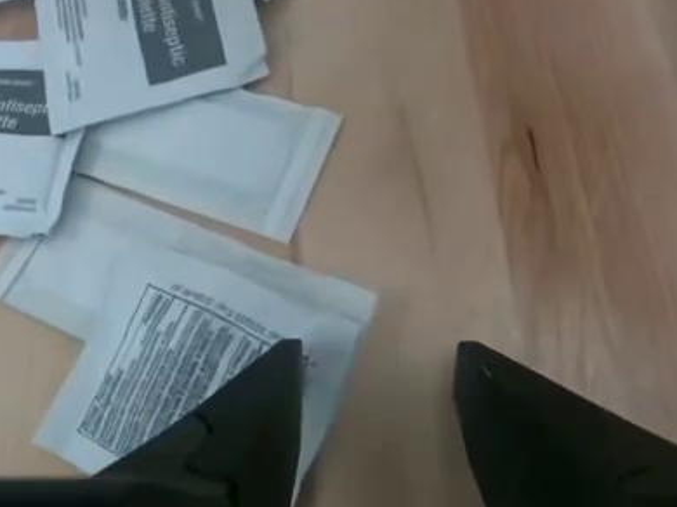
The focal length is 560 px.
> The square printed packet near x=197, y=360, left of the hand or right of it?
It's left for the square printed packet near x=197, y=360.
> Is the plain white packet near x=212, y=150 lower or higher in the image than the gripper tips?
In the image, the plain white packet near x=212, y=150 appears higher than the gripper tips.
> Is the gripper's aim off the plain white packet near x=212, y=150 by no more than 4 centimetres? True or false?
false
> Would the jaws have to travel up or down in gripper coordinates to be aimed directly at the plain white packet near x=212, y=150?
You'd move up.
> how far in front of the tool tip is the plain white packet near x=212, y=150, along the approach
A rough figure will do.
The plain white packet near x=212, y=150 is 4 centimetres ahead.
